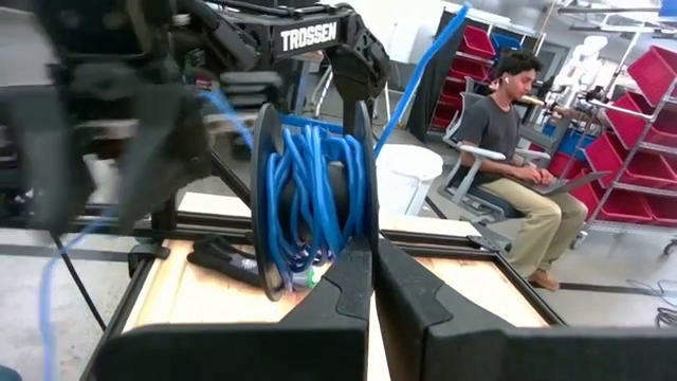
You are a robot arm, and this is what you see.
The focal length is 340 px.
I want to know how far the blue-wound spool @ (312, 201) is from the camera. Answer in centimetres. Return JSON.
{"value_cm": 11}
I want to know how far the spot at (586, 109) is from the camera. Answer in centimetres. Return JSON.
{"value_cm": 295}
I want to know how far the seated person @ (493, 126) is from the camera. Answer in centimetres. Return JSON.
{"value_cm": 208}
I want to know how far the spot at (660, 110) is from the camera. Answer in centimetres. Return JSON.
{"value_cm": 245}
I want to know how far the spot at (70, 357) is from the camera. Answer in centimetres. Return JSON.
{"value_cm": 114}
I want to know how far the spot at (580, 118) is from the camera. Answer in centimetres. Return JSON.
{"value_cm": 298}
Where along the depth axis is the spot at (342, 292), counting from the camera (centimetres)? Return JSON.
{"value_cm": 7}
